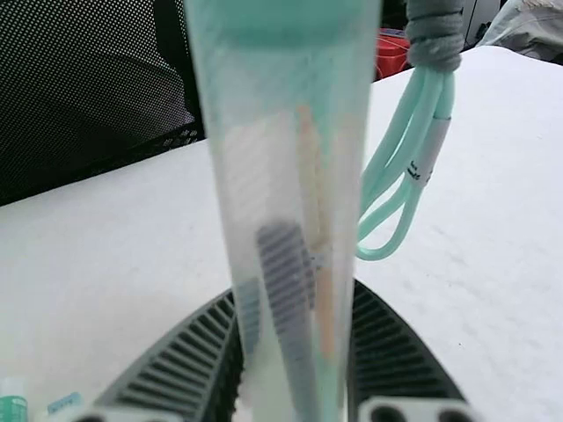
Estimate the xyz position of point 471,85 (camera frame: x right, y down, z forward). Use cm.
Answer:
(24.1, -16.2, 51.0)

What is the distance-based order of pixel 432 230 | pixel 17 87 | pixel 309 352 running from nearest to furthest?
pixel 309 352 → pixel 432 230 → pixel 17 87

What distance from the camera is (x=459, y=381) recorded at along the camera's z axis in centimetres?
21.9

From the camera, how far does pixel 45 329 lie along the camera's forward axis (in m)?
0.276

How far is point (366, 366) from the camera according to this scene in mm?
91

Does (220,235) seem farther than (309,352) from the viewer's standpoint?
Yes

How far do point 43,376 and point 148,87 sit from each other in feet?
1.375

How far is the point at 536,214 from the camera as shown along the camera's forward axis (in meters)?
0.316

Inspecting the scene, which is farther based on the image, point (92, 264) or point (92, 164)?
point (92, 164)

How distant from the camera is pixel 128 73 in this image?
20.96 inches

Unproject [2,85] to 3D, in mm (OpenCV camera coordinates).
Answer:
(-323, -146, 457)

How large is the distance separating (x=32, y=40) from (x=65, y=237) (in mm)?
251

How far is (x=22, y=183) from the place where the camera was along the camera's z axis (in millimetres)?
534

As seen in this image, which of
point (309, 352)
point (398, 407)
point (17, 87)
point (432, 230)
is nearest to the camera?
point (398, 407)

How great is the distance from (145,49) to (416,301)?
47.0 cm

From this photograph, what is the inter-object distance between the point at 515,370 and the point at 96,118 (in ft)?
1.773

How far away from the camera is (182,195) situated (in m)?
0.385

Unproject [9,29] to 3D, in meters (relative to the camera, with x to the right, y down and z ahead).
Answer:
(-0.294, -0.197, 0.425)

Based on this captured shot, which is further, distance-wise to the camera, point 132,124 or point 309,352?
point 132,124

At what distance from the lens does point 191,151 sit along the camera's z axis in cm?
44.8

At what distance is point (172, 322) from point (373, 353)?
0.202m

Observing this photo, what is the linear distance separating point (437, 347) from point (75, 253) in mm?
287

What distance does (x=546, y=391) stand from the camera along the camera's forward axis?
0.209 metres
